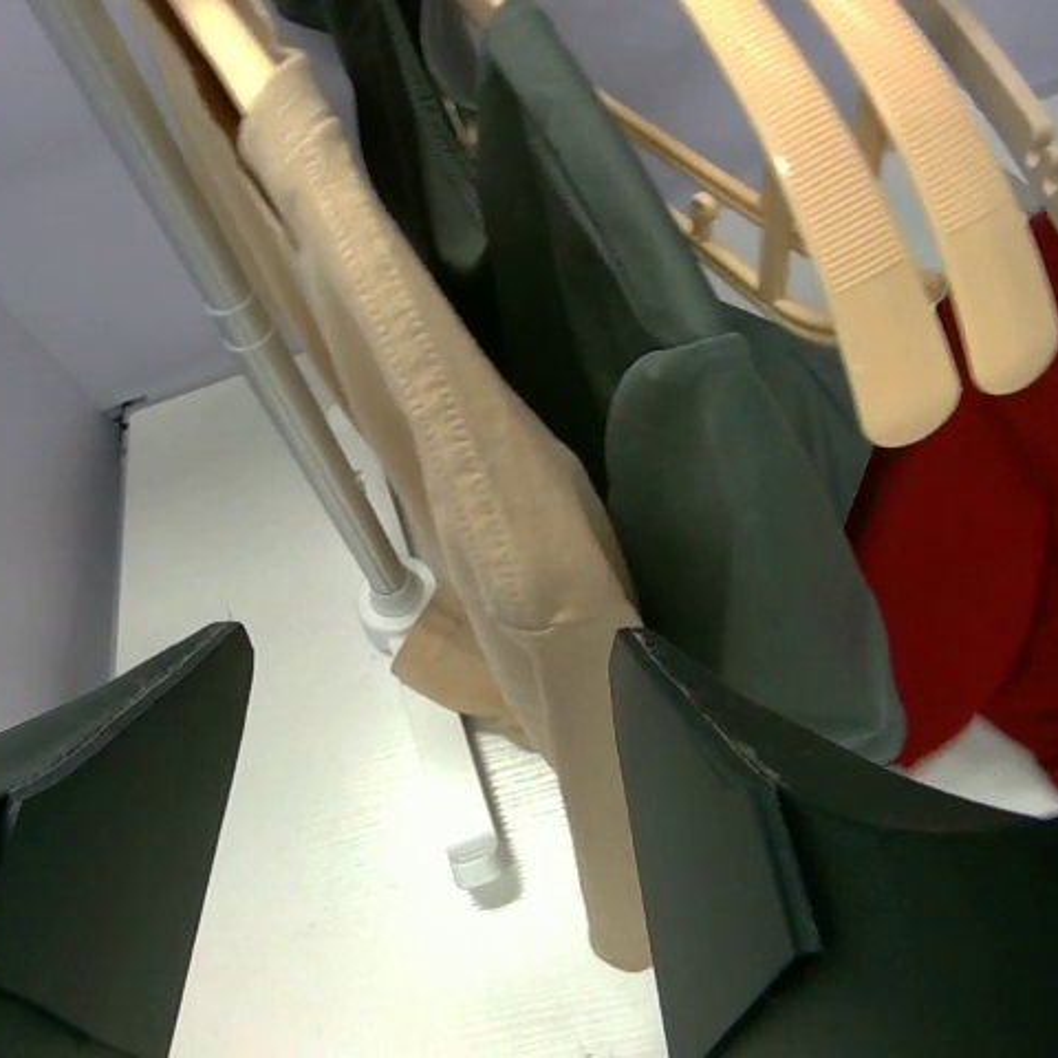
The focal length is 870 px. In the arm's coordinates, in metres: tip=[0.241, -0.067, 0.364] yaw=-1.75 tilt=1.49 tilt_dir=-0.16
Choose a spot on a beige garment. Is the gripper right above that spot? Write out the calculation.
Beige garment: at (505, 516)
Where the gripper would land: (582, 883)
Gap right in the picture ≈ 0.006 m (measured in the arm's xy plane; from this camera angle, the point appears left of the landing spot)
Gap up in the picture ≈ 0.054 m
Picture right, in the arm's axes = (cos(yaw), sin(yaw)) = (cos(-1.75), sin(-1.75)) = (-0.178, -0.984)
Picture up, in the arm's axes = (-sin(yaw), cos(yaw)) = (0.984, -0.178)
Move = gap right × picture right + gap up × picture up = 0.006 × (-0.178, -0.984) + 0.054 × (0.984, -0.178) = (0.052, -0.016) m
Goal = tip + move = (0.241, -0.067) + (0.052, -0.016) = (0.293, -0.083) m
Distance to move = √(0.052² + (-0.016)²) = 0.054 m
Lined up (within 0.02 m)? 0.054 ≥ 0.02, so no
